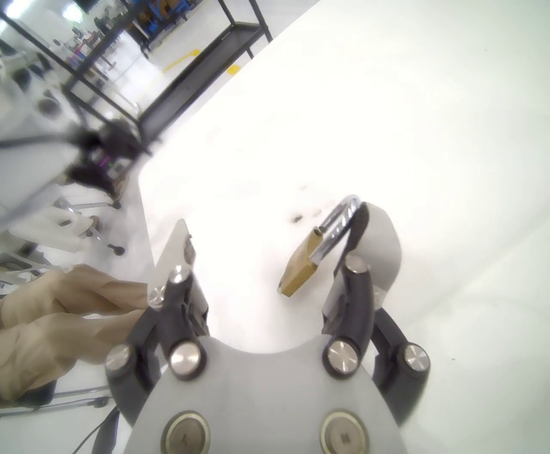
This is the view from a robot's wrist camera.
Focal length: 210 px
- Euclidean the surface at x=103, y=6–the surface at x=93, y=418: 394.8 cm
- the surface at x=103, y=6 to the surface at x=398, y=193 depth separation: 202.2 cm
- depth diff the surface at x=170, y=59 - the surface at x=93, y=418: 176.1 cm
